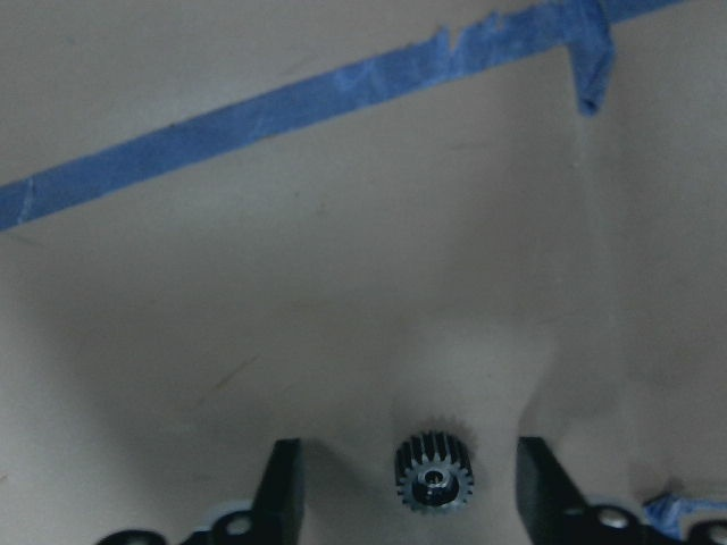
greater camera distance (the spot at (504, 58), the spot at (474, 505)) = The spot at (474, 505).
